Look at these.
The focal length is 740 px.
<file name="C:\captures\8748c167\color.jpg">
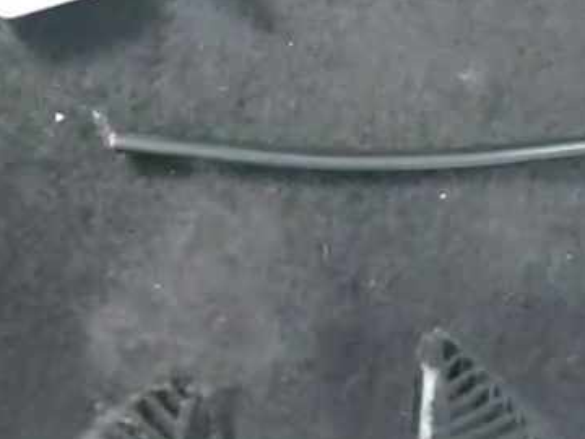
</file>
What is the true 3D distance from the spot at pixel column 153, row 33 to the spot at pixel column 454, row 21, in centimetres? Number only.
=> 6.4
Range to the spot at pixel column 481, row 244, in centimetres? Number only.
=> 15.4
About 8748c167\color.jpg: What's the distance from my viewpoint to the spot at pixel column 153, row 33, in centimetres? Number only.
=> 16.2
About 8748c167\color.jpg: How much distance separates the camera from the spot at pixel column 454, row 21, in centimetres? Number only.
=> 15.8
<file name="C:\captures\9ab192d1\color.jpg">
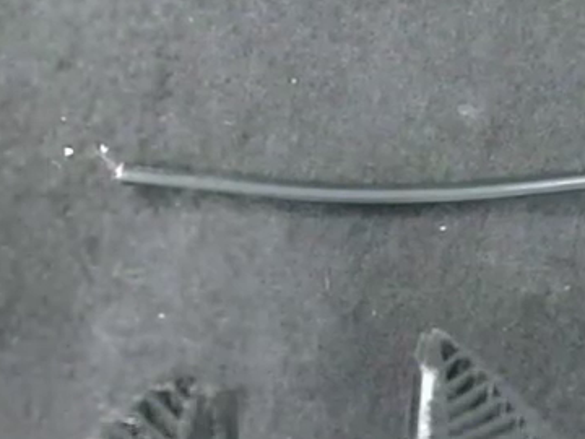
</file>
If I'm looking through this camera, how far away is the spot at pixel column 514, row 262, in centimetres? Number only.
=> 15.6
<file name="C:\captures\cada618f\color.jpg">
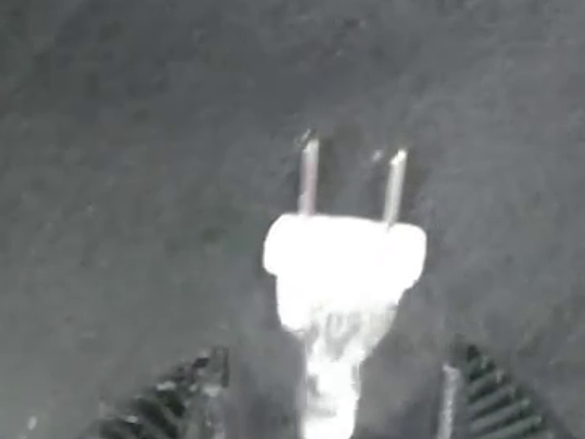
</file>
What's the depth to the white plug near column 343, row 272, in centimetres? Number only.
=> 12.6
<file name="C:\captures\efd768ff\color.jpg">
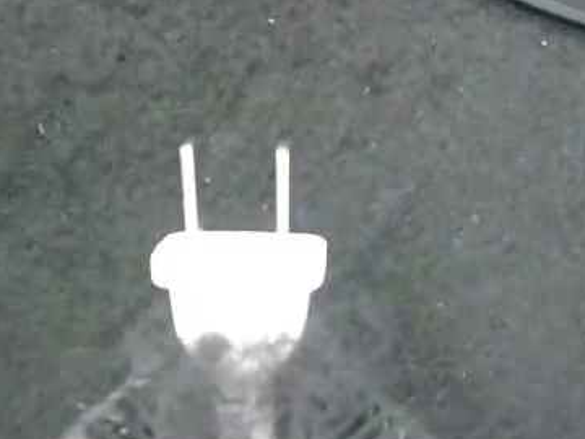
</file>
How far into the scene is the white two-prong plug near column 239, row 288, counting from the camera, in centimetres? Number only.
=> 10.8
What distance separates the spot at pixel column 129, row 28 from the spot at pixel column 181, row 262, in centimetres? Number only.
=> 7.5
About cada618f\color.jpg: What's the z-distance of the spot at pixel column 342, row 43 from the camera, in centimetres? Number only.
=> 11.6
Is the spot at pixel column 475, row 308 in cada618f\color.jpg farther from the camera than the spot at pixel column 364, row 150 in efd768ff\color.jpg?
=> nope
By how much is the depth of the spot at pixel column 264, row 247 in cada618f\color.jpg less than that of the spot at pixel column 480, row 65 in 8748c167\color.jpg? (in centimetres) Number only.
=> 3.0
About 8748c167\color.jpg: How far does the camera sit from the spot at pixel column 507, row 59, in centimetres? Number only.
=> 15.6
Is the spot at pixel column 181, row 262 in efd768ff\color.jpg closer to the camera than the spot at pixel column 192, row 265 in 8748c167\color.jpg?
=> yep
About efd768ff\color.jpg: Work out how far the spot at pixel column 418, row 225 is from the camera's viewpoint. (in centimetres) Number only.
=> 16.3
